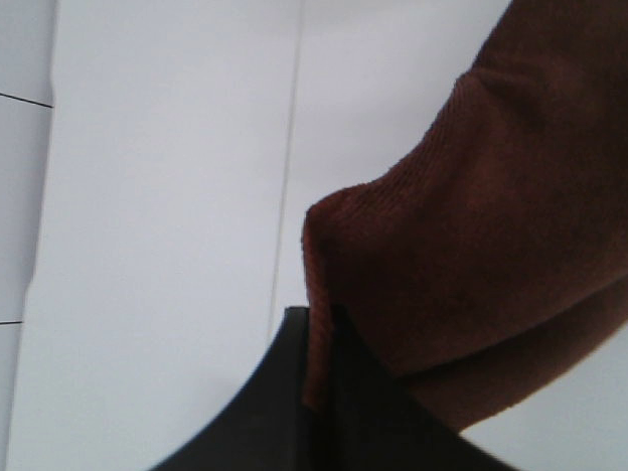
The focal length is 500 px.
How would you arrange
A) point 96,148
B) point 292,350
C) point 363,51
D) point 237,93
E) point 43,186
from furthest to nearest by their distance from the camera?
point 43,186 > point 96,148 > point 237,93 > point 363,51 > point 292,350

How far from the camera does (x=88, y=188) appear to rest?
31.88 inches

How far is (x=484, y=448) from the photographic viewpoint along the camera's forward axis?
1.306ft

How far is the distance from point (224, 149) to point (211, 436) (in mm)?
561

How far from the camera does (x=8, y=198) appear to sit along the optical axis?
89.6cm

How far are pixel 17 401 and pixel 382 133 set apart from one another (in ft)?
2.818

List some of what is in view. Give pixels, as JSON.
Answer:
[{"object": "cloth", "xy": [473, 245]}]

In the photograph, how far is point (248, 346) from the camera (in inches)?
22.40

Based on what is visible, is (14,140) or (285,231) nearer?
(285,231)

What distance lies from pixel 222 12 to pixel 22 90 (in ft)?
1.631

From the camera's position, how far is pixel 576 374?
0.360 metres

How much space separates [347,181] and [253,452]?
17.11 inches

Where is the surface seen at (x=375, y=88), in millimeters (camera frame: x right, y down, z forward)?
(60, -142, 473)

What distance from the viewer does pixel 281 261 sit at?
21.33 inches

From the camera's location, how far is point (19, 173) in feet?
2.973

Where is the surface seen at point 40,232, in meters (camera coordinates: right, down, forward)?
(-0.499, -0.005, 0.912)

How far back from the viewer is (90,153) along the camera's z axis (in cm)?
81.4

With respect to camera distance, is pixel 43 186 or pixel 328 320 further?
pixel 43 186
